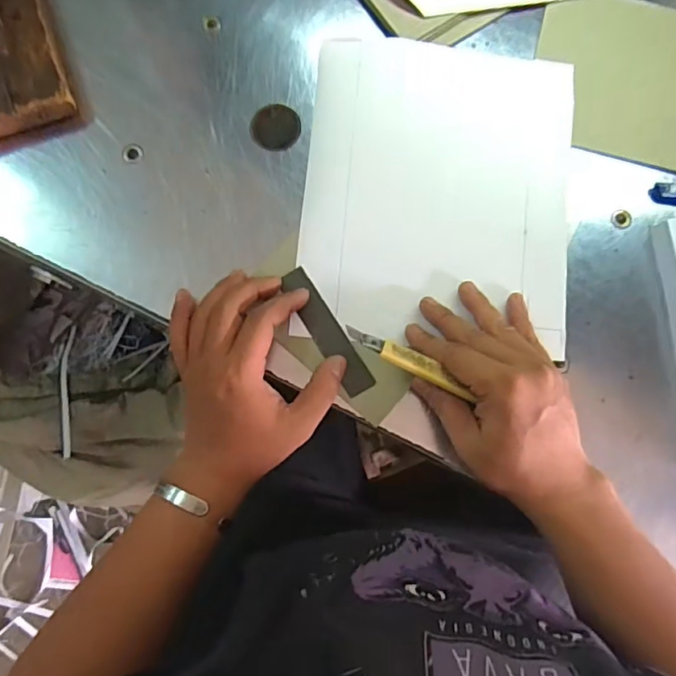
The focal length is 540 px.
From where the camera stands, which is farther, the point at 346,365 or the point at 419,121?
the point at 419,121

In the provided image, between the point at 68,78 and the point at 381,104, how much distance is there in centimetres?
25.7

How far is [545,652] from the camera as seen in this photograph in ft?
0.808

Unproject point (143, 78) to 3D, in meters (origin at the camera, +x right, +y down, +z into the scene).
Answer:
(-0.162, -0.215, 0.452)

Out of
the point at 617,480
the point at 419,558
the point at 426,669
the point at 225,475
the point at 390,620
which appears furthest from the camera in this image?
the point at 617,480

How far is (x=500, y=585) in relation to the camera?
1.018 feet

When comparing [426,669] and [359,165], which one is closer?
[426,669]

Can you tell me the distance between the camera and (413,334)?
1.368 feet

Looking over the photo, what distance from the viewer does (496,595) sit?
0.295 metres

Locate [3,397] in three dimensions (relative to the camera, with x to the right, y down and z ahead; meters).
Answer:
(-0.520, 0.092, 0.824)

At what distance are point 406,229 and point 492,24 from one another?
0.646ft

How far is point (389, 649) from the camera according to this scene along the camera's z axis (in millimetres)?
226

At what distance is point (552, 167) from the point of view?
1.493ft

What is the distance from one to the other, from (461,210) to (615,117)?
0.504ft

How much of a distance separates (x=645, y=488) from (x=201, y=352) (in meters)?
0.353

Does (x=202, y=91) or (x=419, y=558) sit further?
(x=202, y=91)

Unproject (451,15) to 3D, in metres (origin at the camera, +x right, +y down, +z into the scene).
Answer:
(0.095, -0.270, 0.464)

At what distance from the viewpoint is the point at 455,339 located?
0.400 meters

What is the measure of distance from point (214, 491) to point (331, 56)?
0.363m

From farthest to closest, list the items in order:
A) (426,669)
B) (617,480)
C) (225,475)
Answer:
(617,480), (225,475), (426,669)

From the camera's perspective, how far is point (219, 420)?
37.9cm

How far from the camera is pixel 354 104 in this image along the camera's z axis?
1.477 feet

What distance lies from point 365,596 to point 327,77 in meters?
0.395
